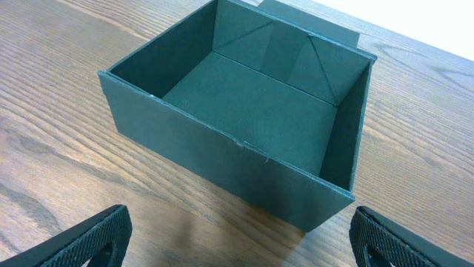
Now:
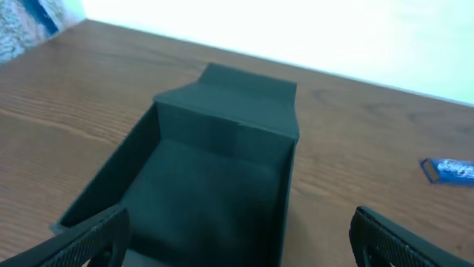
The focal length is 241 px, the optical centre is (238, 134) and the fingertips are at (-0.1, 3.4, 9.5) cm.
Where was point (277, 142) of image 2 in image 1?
[348, 63]
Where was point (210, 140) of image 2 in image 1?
[267, 57]
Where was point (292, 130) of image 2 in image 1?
[367, 53]
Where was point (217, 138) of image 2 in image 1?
[276, 53]
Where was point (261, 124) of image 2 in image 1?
[334, 38]
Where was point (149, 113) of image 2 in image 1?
[208, 6]
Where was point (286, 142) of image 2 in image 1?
[359, 63]
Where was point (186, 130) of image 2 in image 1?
[242, 40]
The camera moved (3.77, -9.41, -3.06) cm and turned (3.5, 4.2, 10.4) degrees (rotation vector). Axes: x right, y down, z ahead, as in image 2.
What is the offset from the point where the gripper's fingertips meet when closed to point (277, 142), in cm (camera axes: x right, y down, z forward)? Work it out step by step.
Match in image 1: (348, 63)
Lens distortion: small
With the camera's turn undone = (348, 63) rotated by (-3.5, -4.2, -10.4) degrees = (313, 64)
Parallax in y = 64 - 142 = -78 px
Pixels from centre = 64 - 134 = -70 px
Depth = (focal length * move down - pixels from centre * move ahead) / parallax = (241 * (-9.41) - (-70) * (-3.06)) / (-78) = (-2267.81 - 214.2) / (-78) = -2482.01 / (-78) = 31.8 cm
Right of the camera = (x - centre x) * depth / focal length = (277 - 238) * 31.8 / 241 = 5.1 cm
Down from the camera = (y - centre y) * depth / focal length = (142 - 134) * 31.8 / 241 = 1.1 cm
Offset = (right, down, depth) - fingertips = (5.1, 1.1, 31.8) - (-0.1, 3.4, 9.5) = (5.2, -2.3, 22.3) cm
Between the fingers? no
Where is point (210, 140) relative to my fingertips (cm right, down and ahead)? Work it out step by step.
Match in image 1: (267, 57)
Lens distortion: small
With the camera's turn undone = (267, 57) rotated by (-3.5, -4.2, -10.4) degrees = (236, 71)
Parallax in y = 71 - 140 = -69 px
Pixels from centre = 71 - 134 = -63 px
Depth = (focal length * move down - pixels from centre * move ahead) / parallax = (241 * (-9.41) - (-63) * (-3.06)) / (-69) = (-2267.81 - 192.78) / (-69) = -2460.59 / (-69) = 35.7 cm
Right of the camera = (x - centre x) * depth / focal length = (210 - 238) * 35.7 / 241 = -4.1 cm
Down from the camera = (y - centre y) * depth / focal length = (140 - 134) * 35.7 / 241 = 0.9 cm
Offset = (right, down, depth) - fingertips = (-4.1, 0.9, 35.7) - (-0.1, 3.4, 9.5) = (-4.0, -2.5, 26.2) cm
Between the fingers? no
